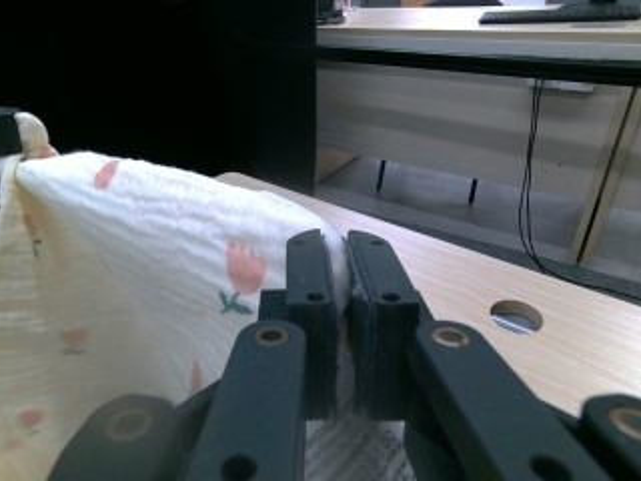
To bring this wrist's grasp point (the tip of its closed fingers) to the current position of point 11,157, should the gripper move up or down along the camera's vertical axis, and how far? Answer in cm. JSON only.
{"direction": "up", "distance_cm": 5.5}

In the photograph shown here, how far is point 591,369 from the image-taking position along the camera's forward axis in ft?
1.290

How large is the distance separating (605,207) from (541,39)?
0.602 m

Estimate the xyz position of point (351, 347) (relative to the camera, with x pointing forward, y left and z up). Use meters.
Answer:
(0.087, -0.006, -0.021)

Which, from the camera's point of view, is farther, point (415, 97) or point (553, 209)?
point (553, 209)

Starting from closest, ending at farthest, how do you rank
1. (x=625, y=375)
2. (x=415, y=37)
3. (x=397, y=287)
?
(x=397, y=287), (x=625, y=375), (x=415, y=37)

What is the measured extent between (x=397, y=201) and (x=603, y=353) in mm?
1676

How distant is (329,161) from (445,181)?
1.967ft

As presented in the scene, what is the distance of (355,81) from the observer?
1.744 m

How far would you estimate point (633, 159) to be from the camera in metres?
1.294

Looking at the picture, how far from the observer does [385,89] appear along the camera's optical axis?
5.494 feet

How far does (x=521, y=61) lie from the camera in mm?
1094

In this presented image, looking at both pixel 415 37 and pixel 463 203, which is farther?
pixel 463 203

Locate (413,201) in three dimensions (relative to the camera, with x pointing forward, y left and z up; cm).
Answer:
(204.0, -42.7, 18.1)

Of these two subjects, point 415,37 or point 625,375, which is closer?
point 625,375

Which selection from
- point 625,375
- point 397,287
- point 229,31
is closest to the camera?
point 397,287

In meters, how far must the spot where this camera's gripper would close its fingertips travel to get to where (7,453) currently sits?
0.404

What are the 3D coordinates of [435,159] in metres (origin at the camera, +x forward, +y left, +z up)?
(1.695, -0.438, 0.311)

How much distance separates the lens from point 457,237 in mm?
1764

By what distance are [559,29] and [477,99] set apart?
1.267 ft

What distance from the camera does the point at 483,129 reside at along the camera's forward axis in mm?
1517

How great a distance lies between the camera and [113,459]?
47 mm

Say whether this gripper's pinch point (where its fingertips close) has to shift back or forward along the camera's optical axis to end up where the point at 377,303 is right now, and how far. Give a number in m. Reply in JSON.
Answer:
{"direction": "back", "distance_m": 0.036}

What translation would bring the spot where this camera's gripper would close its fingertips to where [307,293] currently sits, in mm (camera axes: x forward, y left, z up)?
(-35, 5, -3)

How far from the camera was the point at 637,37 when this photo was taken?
3.284 feet

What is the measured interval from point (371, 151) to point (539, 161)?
0.660 meters

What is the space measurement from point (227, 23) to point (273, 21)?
0.552ft
